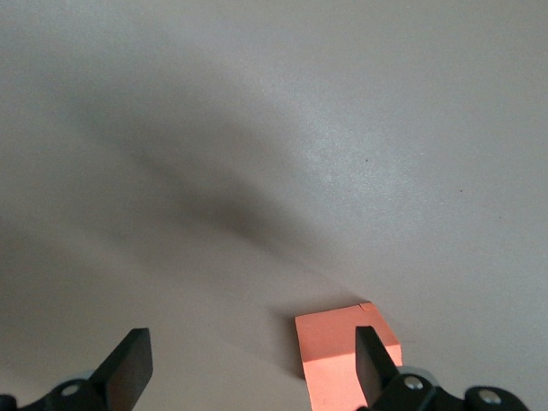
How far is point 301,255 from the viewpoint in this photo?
262 millimetres

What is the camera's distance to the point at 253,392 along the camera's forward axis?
0.928 ft

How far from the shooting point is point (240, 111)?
0.24m

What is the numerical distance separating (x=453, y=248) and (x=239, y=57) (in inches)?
8.24

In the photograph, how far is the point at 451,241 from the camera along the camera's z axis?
0.856 feet

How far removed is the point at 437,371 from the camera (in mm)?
281

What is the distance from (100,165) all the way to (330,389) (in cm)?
21.7

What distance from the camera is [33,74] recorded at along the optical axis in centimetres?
23.6

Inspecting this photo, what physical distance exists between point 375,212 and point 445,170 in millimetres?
58

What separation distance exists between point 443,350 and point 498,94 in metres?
0.20

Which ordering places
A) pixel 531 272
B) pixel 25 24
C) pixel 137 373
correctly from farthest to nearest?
pixel 531 272
pixel 25 24
pixel 137 373

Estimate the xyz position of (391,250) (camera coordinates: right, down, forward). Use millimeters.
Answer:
(89, 34, 262)

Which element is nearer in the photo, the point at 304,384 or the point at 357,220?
the point at 357,220

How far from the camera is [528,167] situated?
25.1 cm

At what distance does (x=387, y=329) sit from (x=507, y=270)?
116 mm

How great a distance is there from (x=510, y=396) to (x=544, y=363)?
0.840ft

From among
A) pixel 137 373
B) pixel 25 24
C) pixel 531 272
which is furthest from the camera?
pixel 531 272

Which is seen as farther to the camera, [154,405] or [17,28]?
[154,405]

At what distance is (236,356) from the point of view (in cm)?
27.7

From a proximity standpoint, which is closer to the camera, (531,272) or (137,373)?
(137,373)

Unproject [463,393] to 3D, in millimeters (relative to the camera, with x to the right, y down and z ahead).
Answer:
(157, 157, 285)

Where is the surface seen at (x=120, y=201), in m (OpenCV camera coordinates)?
(-0.111, -0.003, 0.253)

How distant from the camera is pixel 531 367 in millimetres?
281
